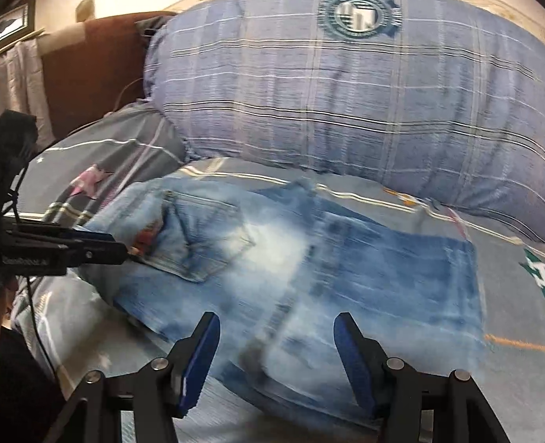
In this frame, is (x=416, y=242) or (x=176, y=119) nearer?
(x=416, y=242)

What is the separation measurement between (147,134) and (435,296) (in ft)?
1.860

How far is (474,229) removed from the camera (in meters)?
0.244

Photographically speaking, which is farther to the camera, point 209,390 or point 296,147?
point 296,147

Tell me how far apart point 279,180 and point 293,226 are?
0.159 m

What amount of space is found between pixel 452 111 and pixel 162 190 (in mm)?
422

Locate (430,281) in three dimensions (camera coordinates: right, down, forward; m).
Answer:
(0.122, 0.043, 0.151)

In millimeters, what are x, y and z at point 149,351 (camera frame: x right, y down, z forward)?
(-97, 100, 149)

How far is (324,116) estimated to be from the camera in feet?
1.124

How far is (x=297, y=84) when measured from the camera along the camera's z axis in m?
0.343

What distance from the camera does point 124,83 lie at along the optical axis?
0.526 metres

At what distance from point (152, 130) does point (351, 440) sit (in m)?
0.604

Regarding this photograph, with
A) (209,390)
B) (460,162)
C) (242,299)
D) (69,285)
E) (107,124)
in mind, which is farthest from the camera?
(107,124)

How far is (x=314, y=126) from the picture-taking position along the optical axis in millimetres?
354

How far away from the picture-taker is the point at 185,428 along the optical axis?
9.9cm

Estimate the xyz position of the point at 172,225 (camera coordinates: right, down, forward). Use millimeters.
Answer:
(-104, 2, 233)

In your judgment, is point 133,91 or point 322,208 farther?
point 133,91

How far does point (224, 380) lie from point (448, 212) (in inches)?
13.67

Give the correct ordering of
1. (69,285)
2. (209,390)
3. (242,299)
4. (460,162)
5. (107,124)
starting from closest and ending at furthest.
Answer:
1. (209,390)
2. (242,299)
3. (69,285)
4. (460,162)
5. (107,124)

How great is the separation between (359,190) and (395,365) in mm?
292

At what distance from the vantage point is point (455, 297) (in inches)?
5.34

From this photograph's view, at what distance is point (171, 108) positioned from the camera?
17.79 inches

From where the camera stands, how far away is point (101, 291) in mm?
168
